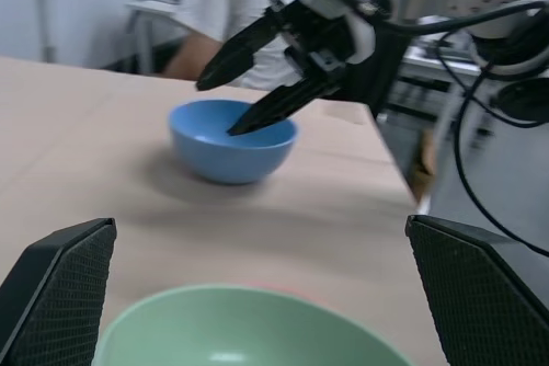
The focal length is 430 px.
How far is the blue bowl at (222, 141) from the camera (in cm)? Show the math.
Real span ≈ 11.0 cm
Edges: (173, 141), (293, 141)
Span in the image = 293 - 173 = 120 px
Depth = focal length · real span / span in the image = 430 · 11.0 / 120 = 39.4 cm
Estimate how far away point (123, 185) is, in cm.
41.2
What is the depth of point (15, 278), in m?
0.068
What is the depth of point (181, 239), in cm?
34.8
